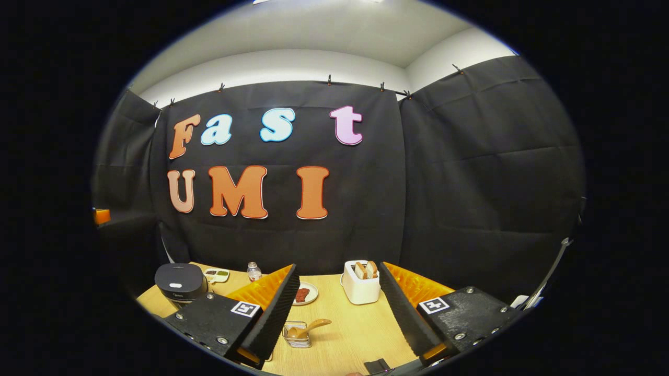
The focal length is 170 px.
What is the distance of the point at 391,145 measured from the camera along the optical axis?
93.5cm

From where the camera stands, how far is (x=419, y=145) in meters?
0.871

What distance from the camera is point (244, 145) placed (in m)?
0.784

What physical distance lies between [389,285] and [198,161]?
1.106 meters

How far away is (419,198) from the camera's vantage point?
85.8 cm

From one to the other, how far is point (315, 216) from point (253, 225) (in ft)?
1.138

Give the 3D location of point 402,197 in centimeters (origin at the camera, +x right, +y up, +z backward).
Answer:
(39.1, -4.6, -94.8)

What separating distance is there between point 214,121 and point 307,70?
0.763 meters

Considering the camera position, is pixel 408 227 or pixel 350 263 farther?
pixel 408 227

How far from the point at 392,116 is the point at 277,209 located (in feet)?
3.100

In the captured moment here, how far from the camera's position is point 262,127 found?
0.800 meters

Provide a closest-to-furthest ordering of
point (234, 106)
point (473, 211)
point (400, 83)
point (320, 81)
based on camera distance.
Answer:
point (473, 211), point (234, 106), point (320, 81), point (400, 83)

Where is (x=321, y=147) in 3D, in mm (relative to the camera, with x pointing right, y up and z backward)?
(-82, 266, -860)

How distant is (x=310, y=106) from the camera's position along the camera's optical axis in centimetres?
84.4

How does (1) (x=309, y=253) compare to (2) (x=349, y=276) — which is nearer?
(2) (x=349, y=276)

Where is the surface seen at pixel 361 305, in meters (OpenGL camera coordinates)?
(0.102, -0.530, -0.524)

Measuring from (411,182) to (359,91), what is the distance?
0.739 m

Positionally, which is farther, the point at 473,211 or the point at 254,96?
the point at 254,96

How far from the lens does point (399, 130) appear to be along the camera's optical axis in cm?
94.5

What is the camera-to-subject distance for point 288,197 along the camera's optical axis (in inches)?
32.99

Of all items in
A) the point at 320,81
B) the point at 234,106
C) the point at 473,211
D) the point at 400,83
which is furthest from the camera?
the point at 400,83

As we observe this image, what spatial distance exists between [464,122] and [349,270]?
955 mm

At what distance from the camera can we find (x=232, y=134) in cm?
76.8
